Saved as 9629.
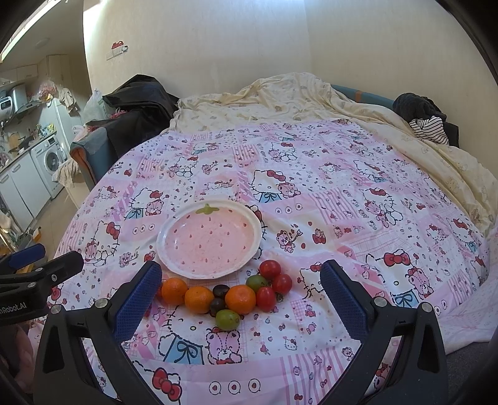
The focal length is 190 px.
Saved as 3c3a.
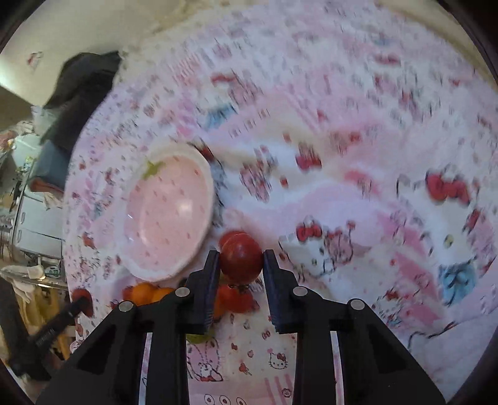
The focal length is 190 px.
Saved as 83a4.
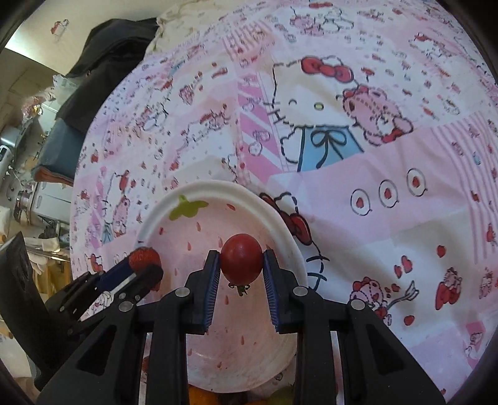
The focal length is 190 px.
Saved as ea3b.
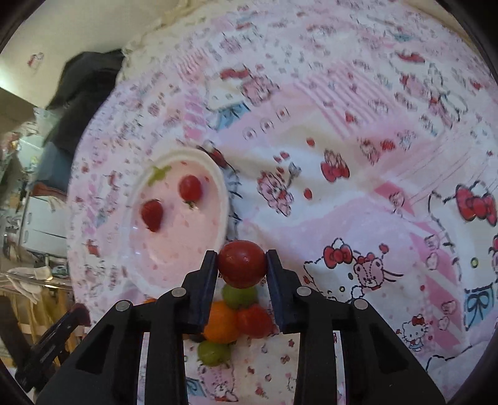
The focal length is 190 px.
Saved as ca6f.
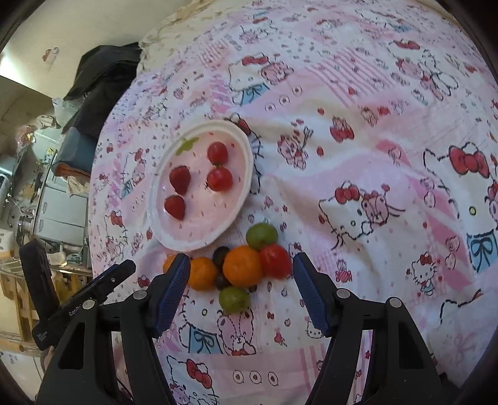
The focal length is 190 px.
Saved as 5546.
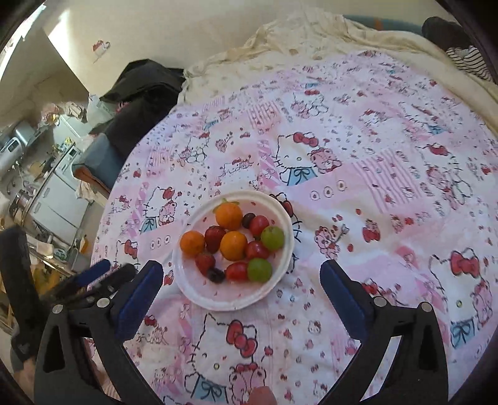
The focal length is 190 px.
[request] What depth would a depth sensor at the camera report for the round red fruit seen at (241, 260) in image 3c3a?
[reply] about 115 millimeters
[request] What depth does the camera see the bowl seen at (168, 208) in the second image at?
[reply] about 271 millimeters
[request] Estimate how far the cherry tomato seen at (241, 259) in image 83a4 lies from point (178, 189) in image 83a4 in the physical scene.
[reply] about 109 millimeters
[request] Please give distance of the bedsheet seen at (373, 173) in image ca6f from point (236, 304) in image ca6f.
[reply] about 179 millimeters
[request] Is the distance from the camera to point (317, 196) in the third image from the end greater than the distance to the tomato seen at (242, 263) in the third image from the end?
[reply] yes
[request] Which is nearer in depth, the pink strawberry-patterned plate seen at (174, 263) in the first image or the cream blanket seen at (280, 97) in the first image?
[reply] the pink strawberry-patterned plate
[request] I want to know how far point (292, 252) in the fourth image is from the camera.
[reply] about 150 millimeters
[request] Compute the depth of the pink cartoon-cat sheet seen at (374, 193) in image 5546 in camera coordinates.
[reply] about 220 millimeters
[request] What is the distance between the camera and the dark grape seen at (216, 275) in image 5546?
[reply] about 269 millimeters
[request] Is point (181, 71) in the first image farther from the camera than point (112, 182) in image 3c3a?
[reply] yes
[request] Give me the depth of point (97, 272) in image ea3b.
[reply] about 305 millimeters
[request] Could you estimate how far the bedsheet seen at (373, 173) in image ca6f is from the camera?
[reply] about 141 millimeters
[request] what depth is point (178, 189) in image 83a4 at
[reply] about 185 millimeters
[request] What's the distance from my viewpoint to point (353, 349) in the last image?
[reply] about 139 millimeters
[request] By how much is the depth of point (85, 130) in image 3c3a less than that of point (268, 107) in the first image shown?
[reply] 748 millimeters
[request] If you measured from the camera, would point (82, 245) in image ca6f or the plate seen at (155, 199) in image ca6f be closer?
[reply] the plate seen at (155, 199) in image ca6f
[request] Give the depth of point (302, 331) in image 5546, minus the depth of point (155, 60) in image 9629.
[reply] -966 millimeters
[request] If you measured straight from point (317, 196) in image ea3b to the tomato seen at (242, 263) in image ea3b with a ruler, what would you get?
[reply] about 100 millimeters
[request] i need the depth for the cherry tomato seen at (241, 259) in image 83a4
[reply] about 111 millimeters
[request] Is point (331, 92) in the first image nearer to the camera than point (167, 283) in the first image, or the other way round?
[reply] point (167, 283) in the first image
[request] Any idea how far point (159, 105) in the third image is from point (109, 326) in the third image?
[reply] about 352 millimeters
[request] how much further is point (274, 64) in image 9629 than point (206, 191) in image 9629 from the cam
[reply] about 876 millimeters
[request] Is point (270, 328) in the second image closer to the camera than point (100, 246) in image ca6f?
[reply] yes
